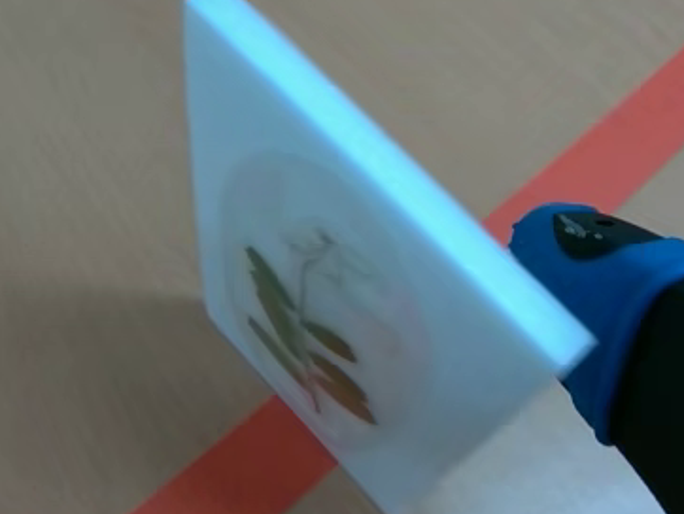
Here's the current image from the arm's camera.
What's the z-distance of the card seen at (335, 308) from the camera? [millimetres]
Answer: 103 millimetres.
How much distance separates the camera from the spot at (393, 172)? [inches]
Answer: 3.0 inches.
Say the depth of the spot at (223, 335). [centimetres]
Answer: 16.7 centimetres.
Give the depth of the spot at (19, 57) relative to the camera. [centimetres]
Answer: 19.5 centimetres.
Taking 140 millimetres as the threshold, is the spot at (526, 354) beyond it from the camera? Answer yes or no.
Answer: No.
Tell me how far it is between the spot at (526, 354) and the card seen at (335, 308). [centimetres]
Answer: 3.5 centimetres.
